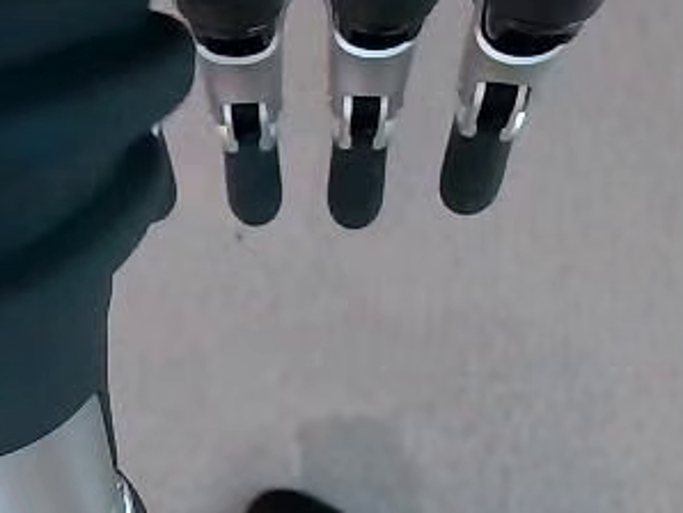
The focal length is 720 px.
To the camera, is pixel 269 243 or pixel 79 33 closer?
pixel 79 33

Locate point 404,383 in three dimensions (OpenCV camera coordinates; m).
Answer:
(0.054, 0.107, 0.602)

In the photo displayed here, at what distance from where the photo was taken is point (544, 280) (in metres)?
0.635

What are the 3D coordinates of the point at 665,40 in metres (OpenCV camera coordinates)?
(0.288, -0.189, 0.715)

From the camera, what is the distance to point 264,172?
189 millimetres

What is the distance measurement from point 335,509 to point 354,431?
0.216 feet

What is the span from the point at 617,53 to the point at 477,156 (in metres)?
0.586

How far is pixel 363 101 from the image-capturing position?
0.181 m

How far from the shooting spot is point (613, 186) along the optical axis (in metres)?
0.666

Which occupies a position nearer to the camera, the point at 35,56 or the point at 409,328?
the point at 35,56

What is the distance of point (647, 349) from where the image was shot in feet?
2.024

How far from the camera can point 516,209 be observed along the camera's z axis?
65.7 cm

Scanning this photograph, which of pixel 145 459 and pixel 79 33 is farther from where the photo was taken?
pixel 145 459

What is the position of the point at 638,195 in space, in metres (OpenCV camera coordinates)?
(0.254, -0.048, 0.663)

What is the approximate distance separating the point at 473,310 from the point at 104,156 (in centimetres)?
56.4

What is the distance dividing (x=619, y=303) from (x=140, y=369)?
16.09 inches

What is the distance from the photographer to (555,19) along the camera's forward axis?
13.0 centimetres

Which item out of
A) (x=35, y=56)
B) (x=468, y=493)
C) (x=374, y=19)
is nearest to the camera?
(x=35, y=56)

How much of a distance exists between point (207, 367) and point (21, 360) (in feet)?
1.710

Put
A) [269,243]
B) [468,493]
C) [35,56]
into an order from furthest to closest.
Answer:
[269,243]
[468,493]
[35,56]

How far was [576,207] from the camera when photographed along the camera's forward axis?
2.161 feet

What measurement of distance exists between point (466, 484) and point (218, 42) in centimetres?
49.6

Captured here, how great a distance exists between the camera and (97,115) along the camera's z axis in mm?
75
